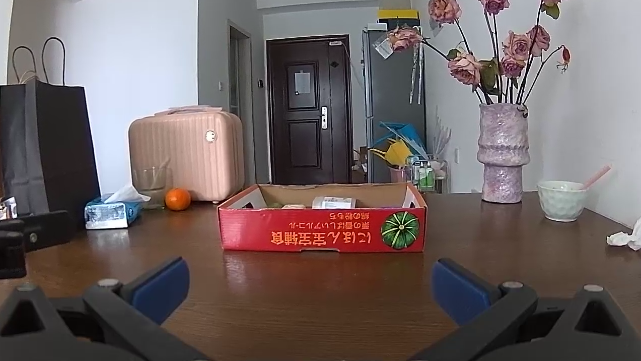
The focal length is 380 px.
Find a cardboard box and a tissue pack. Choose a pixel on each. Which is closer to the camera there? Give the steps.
Cardboard box: at (387, 219), depth ~ 53.6 cm
Tissue pack: at (102, 214), depth ~ 69.8 cm
Depths: 53.6 < 69.8
Closer: cardboard box
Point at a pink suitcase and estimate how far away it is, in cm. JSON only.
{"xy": [200, 141], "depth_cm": 90.9}
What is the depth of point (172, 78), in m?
3.053
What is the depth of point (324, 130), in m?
5.158
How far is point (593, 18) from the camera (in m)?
0.605
